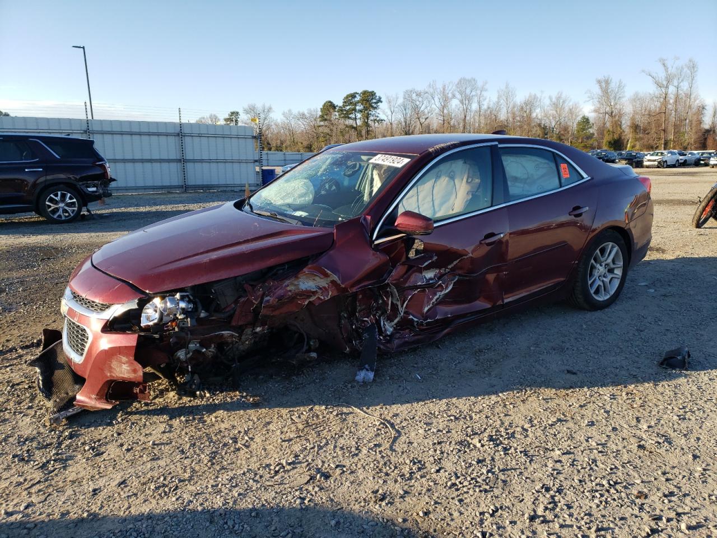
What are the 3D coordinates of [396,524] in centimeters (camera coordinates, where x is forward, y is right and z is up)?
(220, 16, -110)

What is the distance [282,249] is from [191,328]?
0.73 meters

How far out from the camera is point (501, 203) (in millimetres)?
4047

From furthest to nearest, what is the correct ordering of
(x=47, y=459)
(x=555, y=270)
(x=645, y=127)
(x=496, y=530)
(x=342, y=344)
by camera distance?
1. (x=645, y=127)
2. (x=555, y=270)
3. (x=342, y=344)
4. (x=47, y=459)
5. (x=496, y=530)

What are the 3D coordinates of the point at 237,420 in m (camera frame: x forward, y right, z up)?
(3.04, -0.72, -0.90)

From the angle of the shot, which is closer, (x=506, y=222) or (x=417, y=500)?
(x=417, y=500)

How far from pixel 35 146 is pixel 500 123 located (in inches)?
2064

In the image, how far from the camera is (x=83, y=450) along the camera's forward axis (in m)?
2.77

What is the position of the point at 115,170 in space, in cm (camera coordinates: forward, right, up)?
(1988, -946, 382)

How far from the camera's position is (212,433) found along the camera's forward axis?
9.56ft

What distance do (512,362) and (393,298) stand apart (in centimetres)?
106

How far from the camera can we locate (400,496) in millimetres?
2385

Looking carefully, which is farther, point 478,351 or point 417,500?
point 478,351

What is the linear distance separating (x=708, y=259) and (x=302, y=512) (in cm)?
674

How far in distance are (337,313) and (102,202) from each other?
42.3 ft

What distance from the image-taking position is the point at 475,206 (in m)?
3.94

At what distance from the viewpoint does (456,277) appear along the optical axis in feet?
12.5

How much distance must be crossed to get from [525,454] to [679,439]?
0.92 m

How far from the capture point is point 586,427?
2969 millimetres

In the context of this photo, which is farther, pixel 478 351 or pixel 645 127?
pixel 645 127

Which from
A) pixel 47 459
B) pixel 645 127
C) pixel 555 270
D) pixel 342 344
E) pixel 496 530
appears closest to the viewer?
pixel 496 530

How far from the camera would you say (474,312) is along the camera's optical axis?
396 centimetres

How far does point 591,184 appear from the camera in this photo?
4.68 m
